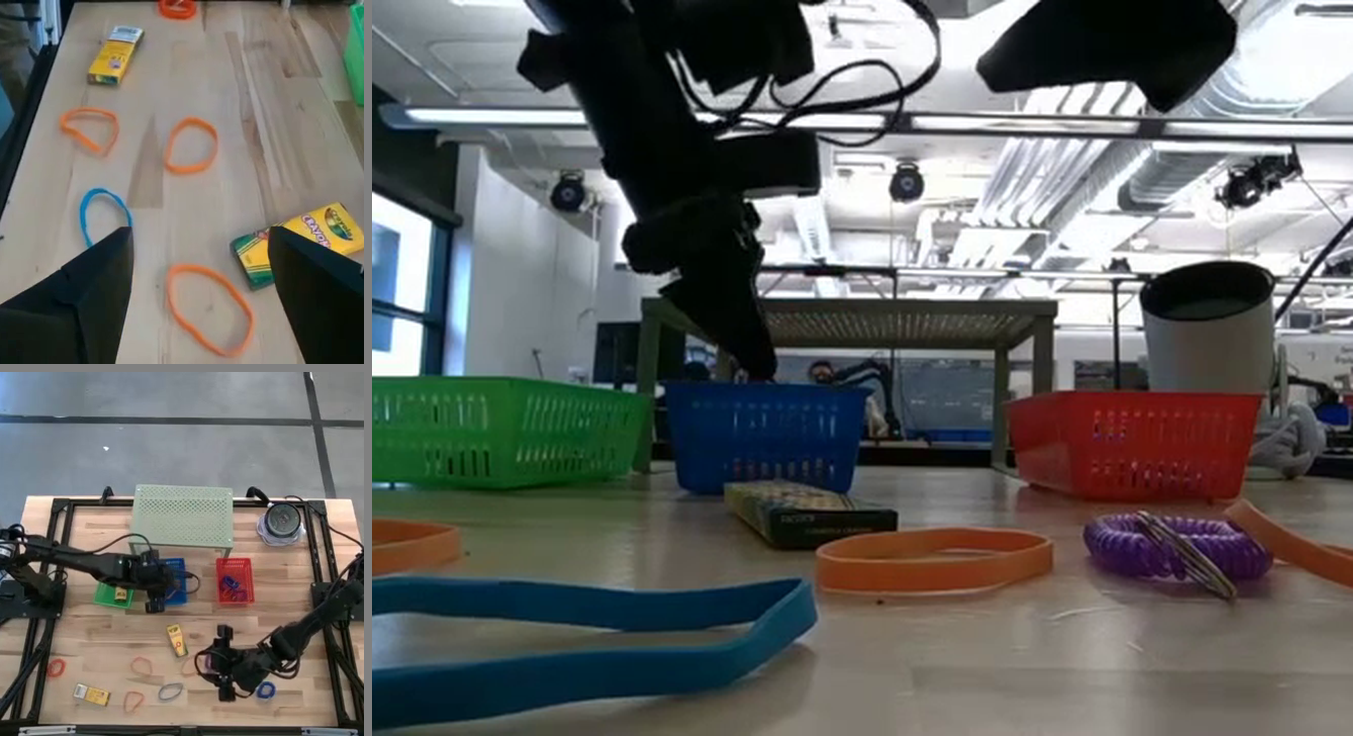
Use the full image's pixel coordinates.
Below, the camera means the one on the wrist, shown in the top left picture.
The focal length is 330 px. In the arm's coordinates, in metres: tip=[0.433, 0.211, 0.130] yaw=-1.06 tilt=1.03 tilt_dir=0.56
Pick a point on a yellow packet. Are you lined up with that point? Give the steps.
Yellow packet: at (338, 229)
Going straight down, the gripper lands at: (205, 335)
Offset right in the image ≈ 0.104 m
Offset up in the image ≈ 0.070 m
Image right, in the arm's axes = (cos(yaw), sin(yaw)) = (cos(-1.06), sin(-1.06)) = (0.489, -0.872)
Image up, in the arm's axes = (-sin(yaw), cos(yaw)) = (0.872, 0.489)
Move = offset right * image right + offset up * image up = 0.104 * (0.489, -0.872) + 0.070 * (0.872, 0.489) = (0.112, -0.056) m
New position = tip + move = (0.433, 0.211) + (0.112, -0.056) = (0.545, 0.155) m
Length of the move = sqrt(0.112^2 + (-0.056)^2) = 0.125 m
Lined up (within 0.02 m)? 0.125 >= 0.02, so no
